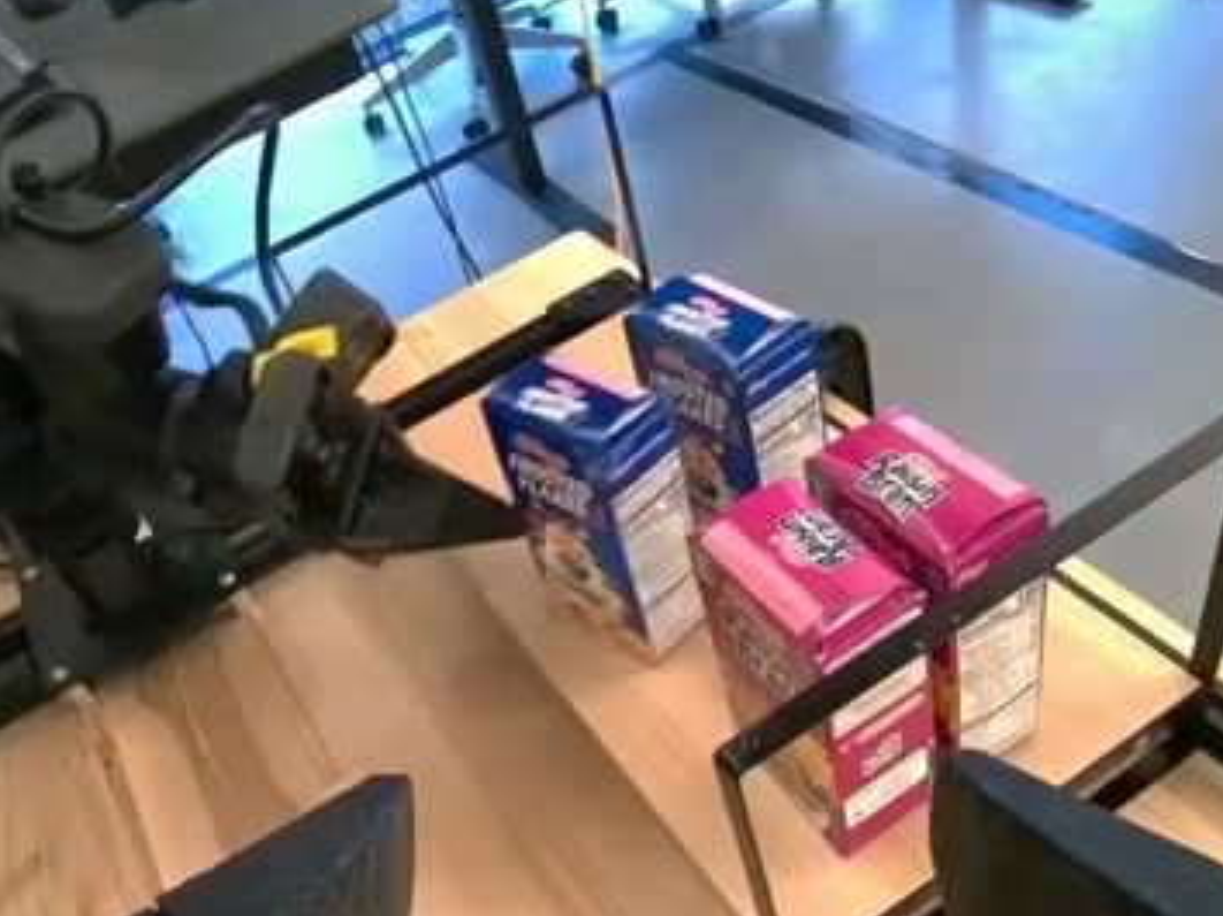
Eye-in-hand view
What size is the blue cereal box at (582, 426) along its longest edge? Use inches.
5.2

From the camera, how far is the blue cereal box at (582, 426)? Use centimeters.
42.1

